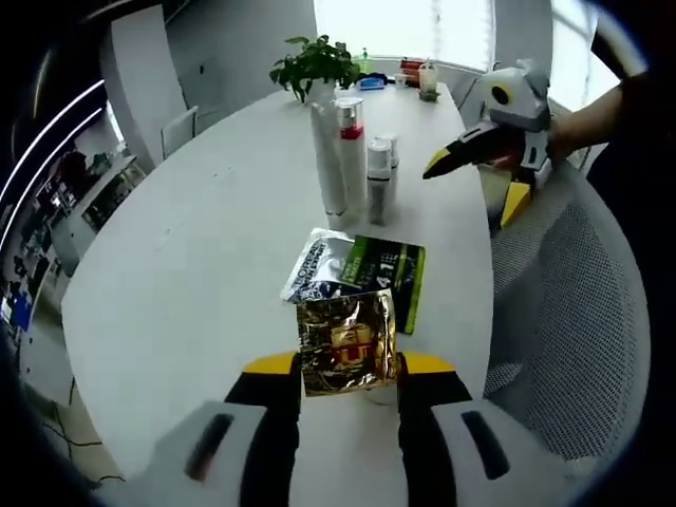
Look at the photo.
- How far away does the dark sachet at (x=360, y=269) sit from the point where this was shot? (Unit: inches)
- Maybe 10.8 in.
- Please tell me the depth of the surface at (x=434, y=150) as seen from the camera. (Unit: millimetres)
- 465 mm or so.
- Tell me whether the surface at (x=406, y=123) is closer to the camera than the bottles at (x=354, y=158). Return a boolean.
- false
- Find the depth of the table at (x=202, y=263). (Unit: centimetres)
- About 31.1 cm.
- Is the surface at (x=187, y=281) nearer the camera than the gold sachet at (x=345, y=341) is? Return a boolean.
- false
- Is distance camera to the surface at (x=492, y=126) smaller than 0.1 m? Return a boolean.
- false
